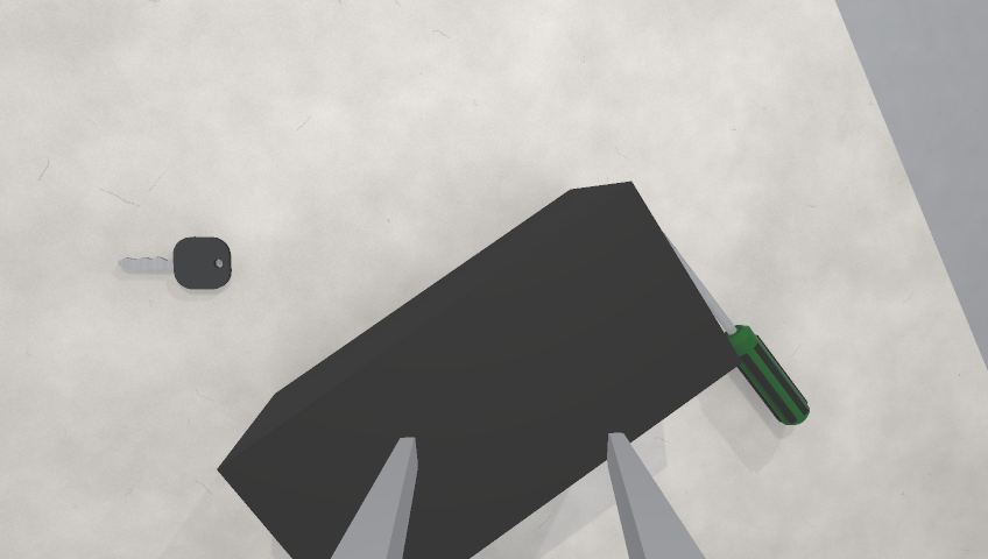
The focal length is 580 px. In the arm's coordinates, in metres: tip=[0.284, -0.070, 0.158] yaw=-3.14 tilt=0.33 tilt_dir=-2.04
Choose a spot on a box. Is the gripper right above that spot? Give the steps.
Box: pixel (491, 383)
Spot straight below the gripper: (473, 353)
Gap right in the image ≈ 0.006 m
Gap up in the image ≈ -0.012 m
Image right, in the arm's axes = (cos(yaw), sin(yaw)) = (cos(-3.14), sin(-3.14)) = (-1.000, -0.002)
Image up, in the arm's axes = (-sin(yaw), cos(yaw)) = (0.002, -1.000)
Move = gap right × image right + gap up × image up = 0.006 × (-1.000, -0.002) + (-0.012) × (0.002, -1.000) = (-0.006, 0.012) m
Target = tip + move = (0.284, -0.070) + (-0.006, 0.012) = (0.278, -0.058) m
Length of the move = √((-0.006)² + 0.012²) = 0.013 m
Lined up (within 0.02 m)? 0.013 < 0.02, so yes
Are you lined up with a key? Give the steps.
Key: pixel (191, 263)
Spot straight below the gripper: (473, 353)
Gap right in the image ≈ -0.121 m
Gap up in the image ≈ 0.029 m
Image right, in the arm's axes = (cos(yaw), sin(yaw)) = (cos(-3.14), sin(-3.14)) = (-1.000, -0.002)
Image up, in the arm's axes = (-sin(yaw), cos(yaw)) = (0.002, -1.000)
Move = gap right × image right + gap up × image up = -0.121 × (-1.000, -0.002) + 0.029 × (0.002, -1.000) = (0.121, -0.029) m
Target = tip + move = (0.284, -0.070) + (0.121, -0.029) = (0.405, -0.099) m
Length of the move = √(0.121² + (-0.029)²) = 0.124 m
Lined up (within 0.02 m)? 0.124 ≥ 0.02, so no
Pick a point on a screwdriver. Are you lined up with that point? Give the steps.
Screwdriver: pixel (757, 362)
Spot straight below the gripper: (473, 353)
Gap right in the image ≈ 0.152 m
Gap up in the image ≈ -0.031 m
Image right, in the arm's axes = (cos(yaw), sin(yaw)) = (cos(-3.14), sin(-3.14)) = (-1.000, -0.002)
Image up, in the arm's axes = (-sin(yaw), cos(yaw)) = (0.002, -1.000)
Move = gap right × image right + gap up × image up = 0.152 × (-1.000, -0.002) + (-0.031) × (0.002, -1.000) = (-0.152, 0.031) m
Target = tip + move = (0.284, -0.070) + (-0.152, 0.031) = (0.132, -0.039) m
Length of the move = √((-0.152)² + 0.031²) = 0.155 m
Lined up (within 0.02 m)? 0.155 ≥ 0.02, so no
